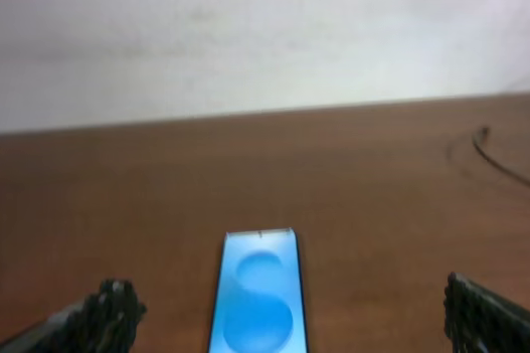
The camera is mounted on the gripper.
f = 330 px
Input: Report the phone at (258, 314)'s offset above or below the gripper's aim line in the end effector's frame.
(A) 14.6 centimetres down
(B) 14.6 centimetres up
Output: A
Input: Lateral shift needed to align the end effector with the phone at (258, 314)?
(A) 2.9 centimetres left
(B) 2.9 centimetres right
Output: A
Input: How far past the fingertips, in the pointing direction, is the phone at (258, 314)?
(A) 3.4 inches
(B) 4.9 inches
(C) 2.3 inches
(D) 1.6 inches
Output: B
